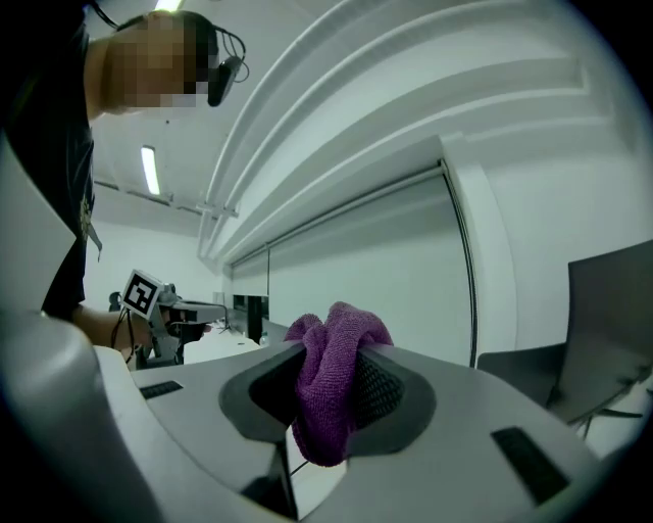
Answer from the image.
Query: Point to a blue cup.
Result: not in frame
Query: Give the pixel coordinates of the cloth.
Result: (332, 384)
